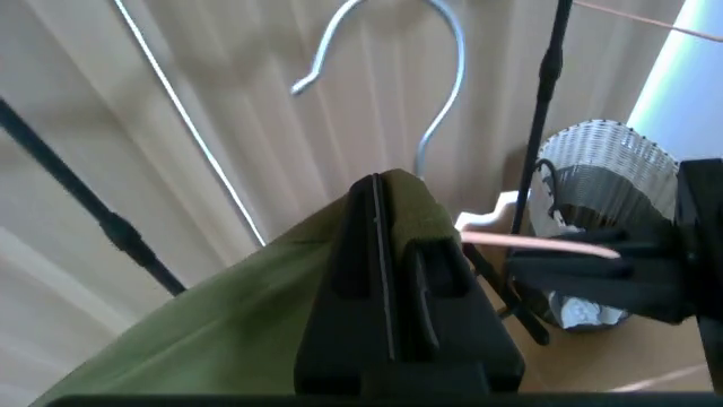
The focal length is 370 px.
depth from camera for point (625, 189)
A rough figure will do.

96 centimeters

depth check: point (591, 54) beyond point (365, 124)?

yes

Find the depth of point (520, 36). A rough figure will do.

83 centimeters

